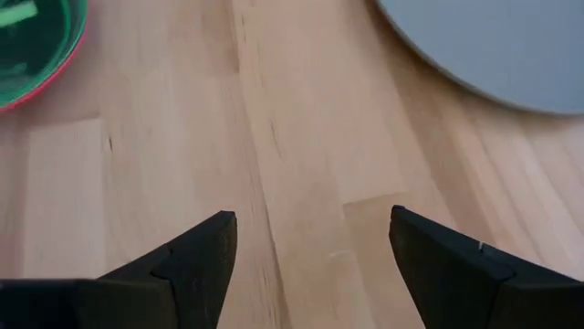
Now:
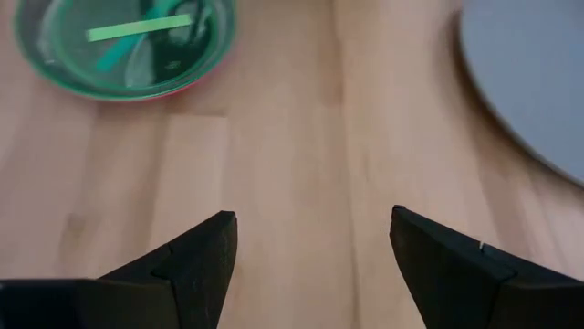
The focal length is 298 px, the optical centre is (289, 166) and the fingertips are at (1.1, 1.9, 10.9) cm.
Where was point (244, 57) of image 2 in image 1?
[111, 40]
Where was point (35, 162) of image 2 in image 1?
out of view
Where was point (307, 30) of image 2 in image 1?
out of view
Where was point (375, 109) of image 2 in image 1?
[278, 69]
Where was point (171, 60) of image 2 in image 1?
[15, 63]
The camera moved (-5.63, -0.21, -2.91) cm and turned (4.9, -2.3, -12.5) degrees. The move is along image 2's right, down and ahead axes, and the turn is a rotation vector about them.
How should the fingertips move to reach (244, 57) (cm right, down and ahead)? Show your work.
Match in image 1: (111, 40)
Lens distortion: small
Without the rotation = (111, 40) rotated by (-4.9, 2.3, 12.5) degrees = (160, 39)
Disparity in x = 160 - 244 = -84 px
Pixels from centre = 160 - 289 = -129 px
Depth = (focal length * move right - pixels from centre * move ahead) / disparity = (298 * (-5.63) - (-129) * (-2.91)) / (-84) = (-1677.74 - 375.39) / (-84) = -2053.13 / (-84) = 24.4 cm
Right of the camera = (x - centre x) * depth / focal length = (244 - 289) * 24.4 / 298 = -3.7 cm
Down from the camera = (y - centre y) * depth / focal length = (57 - 166) * 24.4 / 298 = -8.9 cm
Offset = (right, down, depth) - fingertips = (-3.7, -8.9, 24.4) - (1.1, 1.9, 10.9) = (-4.8, -10.8, 13.5) cm
Between the fingers? no
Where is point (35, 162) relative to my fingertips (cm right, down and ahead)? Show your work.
Match in image 1: out of view, so can't triangulate
Depth ~ 18.7 cm
Right of the camera ~ -16.2 cm
Down from the camera ~ -0.2 cm
Offset = (right, down, depth) - fingertips = (-16.2, -0.2, 18.7) - (1.1, 1.9, 10.9) = (-17.3, -2.1, 7.8) cm
Between the fingers? no
